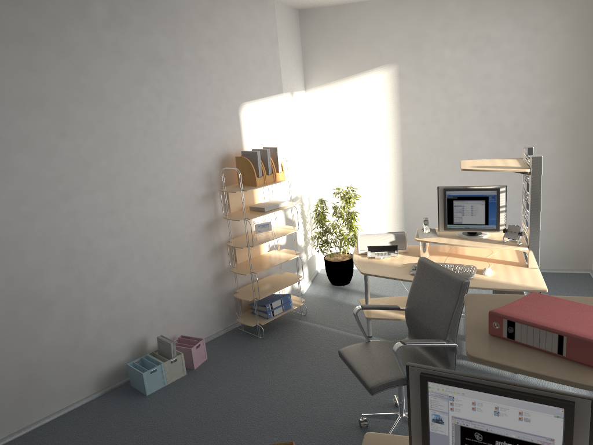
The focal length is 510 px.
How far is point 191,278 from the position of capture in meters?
4.56

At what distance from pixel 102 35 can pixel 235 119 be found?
53.3 inches

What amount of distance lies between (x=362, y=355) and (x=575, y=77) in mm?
3724

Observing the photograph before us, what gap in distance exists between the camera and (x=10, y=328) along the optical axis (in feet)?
11.5

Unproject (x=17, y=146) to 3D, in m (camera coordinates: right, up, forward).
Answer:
(-1.85, 0.51, 3.41)

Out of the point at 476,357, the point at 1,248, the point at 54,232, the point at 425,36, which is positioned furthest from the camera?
the point at 425,36

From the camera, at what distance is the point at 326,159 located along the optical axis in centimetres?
598

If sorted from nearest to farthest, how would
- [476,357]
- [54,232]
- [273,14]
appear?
[476,357], [54,232], [273,14]

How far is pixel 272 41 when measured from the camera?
16.2ft

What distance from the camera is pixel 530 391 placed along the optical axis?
1.45 m

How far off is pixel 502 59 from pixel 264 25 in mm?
2410

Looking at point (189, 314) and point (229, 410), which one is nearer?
point (229, 410)

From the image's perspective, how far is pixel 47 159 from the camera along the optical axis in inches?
140

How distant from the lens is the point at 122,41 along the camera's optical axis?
3.85 meters

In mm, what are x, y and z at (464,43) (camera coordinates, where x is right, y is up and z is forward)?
(1714, 1826, 5232)

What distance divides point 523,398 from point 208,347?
3.54 metres

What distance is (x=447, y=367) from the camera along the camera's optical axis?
3011 mm

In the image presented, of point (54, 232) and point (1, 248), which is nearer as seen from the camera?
point (1, 248)

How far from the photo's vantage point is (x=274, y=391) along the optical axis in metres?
3.86

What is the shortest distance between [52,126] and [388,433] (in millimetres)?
3053

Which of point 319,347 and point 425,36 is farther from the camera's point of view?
point 425,36

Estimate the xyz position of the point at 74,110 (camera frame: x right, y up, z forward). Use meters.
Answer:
(-1.58, 0.80, 3.66)

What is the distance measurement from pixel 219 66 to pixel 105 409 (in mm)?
2941
